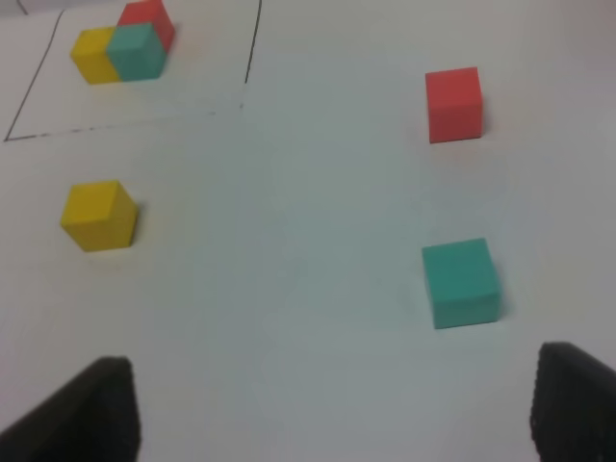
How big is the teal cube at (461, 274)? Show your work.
True size ~ 5.3 cm
Edge pixels: (457, 243), (470, 324)
Apparent size = sqrt((470 - 457)**2 + (324 - 243)**2) = 82 px
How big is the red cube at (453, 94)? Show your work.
True size ~ 5.5 cm
Edge pixels: (452, 69), (457, 139)
Apparent size = sqrt((457 - 452)**2 + (139 - 69)**2) = 70 px
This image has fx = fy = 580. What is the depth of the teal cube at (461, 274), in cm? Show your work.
Distance from the camera = focal length * true size / apparent size = 580 * 5.3 / 82 = 37.5 cm
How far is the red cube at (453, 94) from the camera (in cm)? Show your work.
Distance from the camera = focal length * true size / apparent size = 580 * 5.5 / 70 = 45.6 cm
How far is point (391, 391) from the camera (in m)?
0.363
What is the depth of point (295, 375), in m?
0.382
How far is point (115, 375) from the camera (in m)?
0.119
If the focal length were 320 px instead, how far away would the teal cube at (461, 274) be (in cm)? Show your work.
Distance from the camera = focal length * true size / apparent size = 320 * 5.3 / 82 = 20.7 cm
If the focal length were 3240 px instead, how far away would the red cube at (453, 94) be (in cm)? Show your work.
Distance from the camera = focal length * true size / apparent size = 3240 * 5.5 / 70 = 254.6 cm
